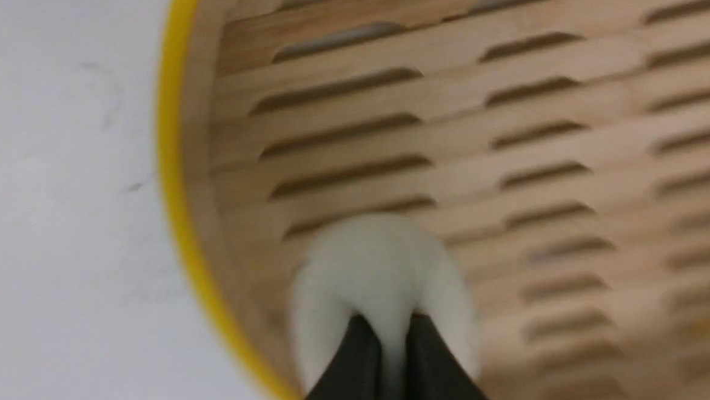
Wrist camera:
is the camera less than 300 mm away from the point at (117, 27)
Yes.
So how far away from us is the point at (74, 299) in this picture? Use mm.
In camera coordinates, the point at (74, 299) has a depth of 214 mm.
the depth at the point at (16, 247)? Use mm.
The camera sees the point at (16, 247) at a depth of 210 mm.
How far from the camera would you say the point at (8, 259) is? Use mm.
Along the camera's viewing axis, the point at (8, 259) is 211 mm out.
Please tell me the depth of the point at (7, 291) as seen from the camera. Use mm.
The point at (7, 291) appears at a camera distance of 213 mm.
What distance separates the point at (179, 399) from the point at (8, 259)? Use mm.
The estimated distance from the point at (8, 259) to the point at (179, 399) is 85 mm.
